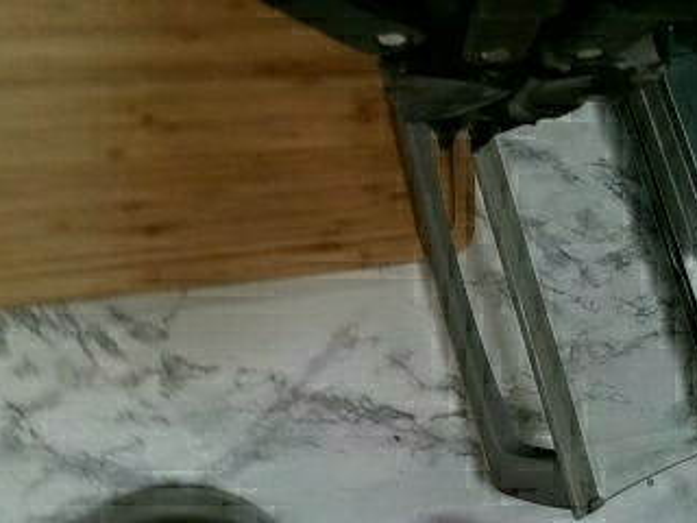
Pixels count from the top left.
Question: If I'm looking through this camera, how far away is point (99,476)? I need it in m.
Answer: Roughly 0.384 m.

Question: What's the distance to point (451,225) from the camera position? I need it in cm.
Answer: Its depth is about 44.9 cm.

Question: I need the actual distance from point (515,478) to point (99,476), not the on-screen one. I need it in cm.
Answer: Roughly 23.9 cm in a straight line.

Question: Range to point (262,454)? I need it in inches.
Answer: It's roughly 16.1 in from the lens.

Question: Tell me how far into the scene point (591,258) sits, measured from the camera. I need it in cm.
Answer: Around 49.2 cm.

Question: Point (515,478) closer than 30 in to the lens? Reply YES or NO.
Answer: YES

